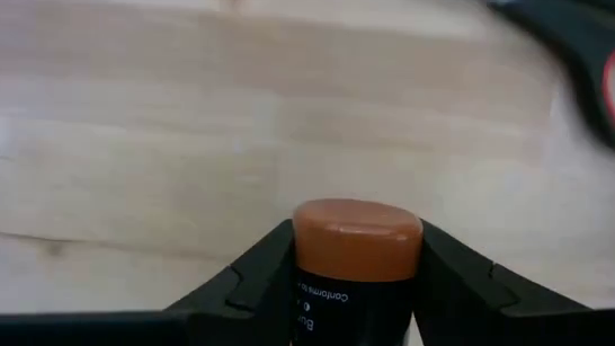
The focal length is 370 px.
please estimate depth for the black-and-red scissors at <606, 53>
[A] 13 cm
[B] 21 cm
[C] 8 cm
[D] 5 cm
[A] 13 cm
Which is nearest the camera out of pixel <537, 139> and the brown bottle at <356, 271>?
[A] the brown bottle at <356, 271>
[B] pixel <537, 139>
[A] the brown bottle at <356, 271>
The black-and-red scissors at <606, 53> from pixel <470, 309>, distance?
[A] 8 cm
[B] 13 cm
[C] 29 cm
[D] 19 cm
[B] 13 cm
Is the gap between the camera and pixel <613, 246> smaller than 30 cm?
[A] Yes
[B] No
[A] Yes
